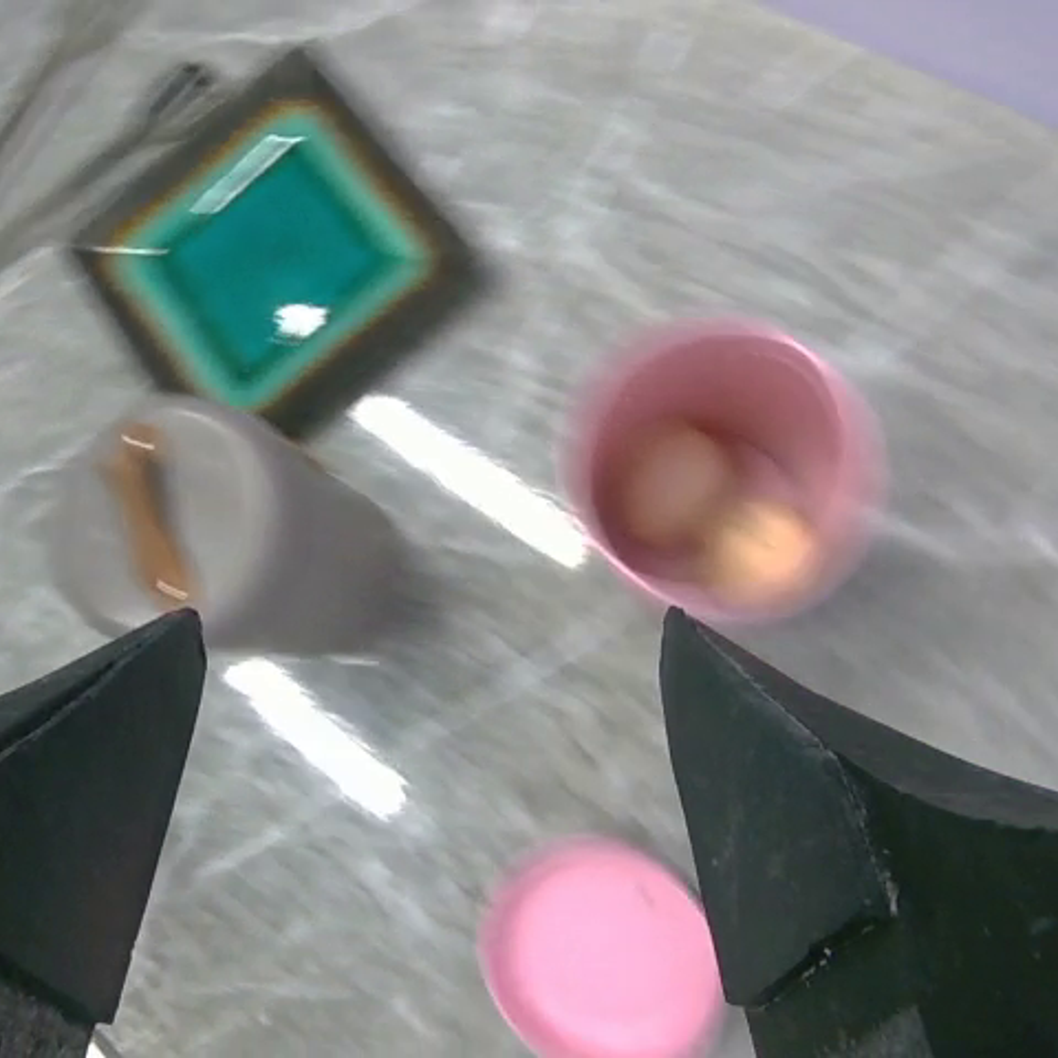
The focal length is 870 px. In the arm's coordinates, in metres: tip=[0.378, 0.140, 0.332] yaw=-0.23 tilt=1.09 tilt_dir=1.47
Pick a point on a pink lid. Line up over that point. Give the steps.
Pink lid: pixel (596, 942)
Where the gripper would land: (605, 679)
Gap right in the image ≈ -0.008 m
Gap up in the image ≈ -0.128 m
Image right, in the arm's axes = (cos(yaw), sin(yaw)) = (cos(-0.23), sin(-0.23)) = (0.974, -0.228)
Image up, in the arm's axes = (-sin(yaw), cos(yaw)) = (0.228, 0.974)
Move = gap right * image right + gap up * image up = -0.008 * (0.974, -0.228) + (-0.128) * (0.228, 0.974) = (-0.037, -0.123) m
New position = tip + move = (0.378, 0.140) + (-0.037, -0.123) = (0.341, 0.017) m
Length of the move = sqrt((-0.037)^2 + (-0.123)^2) = 0.128 m
Lined up before moving (within 0.02 m)? 0.128 >= 0.02, so no
